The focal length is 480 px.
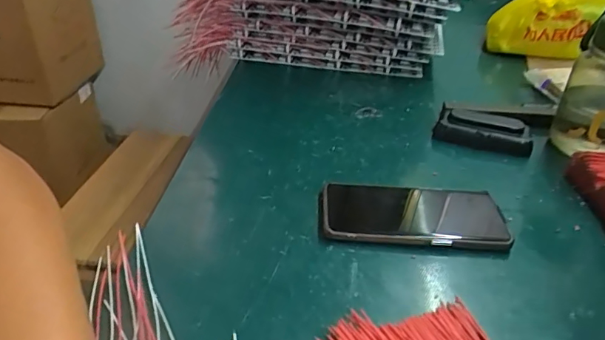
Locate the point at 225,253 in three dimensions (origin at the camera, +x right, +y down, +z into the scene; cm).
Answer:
(-6.3, 6.9, 39.8)

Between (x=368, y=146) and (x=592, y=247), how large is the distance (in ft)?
0.772

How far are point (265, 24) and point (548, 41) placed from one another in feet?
1.388

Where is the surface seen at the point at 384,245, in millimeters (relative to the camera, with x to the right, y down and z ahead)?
(70, 64, 409)

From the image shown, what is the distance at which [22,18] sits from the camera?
127.2 centimetres

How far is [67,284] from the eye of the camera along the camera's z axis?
0.270m

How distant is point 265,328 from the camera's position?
336 mm

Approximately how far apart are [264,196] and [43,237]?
0.695ft

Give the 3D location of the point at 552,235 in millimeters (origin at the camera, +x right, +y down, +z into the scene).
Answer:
(221, 58, 427)

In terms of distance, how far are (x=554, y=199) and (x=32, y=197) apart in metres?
0.448

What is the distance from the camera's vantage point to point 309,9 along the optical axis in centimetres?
67.3

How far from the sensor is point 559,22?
2.326 ft

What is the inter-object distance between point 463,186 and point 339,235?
14.2cm

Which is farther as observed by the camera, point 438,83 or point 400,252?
point 438,83

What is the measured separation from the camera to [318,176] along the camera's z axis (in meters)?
0.489

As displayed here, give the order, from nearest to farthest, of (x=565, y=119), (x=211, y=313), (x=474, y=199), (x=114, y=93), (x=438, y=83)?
(x=211, y=313) → (x=474, y=199) → (x=565, y=119) → (x=438, y=83) → (x=114, y=93)

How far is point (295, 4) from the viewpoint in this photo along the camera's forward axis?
0.668m

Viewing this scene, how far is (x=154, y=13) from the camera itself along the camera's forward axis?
53.18 inches

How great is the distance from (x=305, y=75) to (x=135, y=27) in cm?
93.8

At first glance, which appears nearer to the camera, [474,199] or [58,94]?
[474,199]

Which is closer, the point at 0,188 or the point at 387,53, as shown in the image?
the point at 0,188

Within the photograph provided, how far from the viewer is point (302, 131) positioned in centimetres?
56.2

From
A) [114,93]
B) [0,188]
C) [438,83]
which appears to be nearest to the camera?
[0,188]
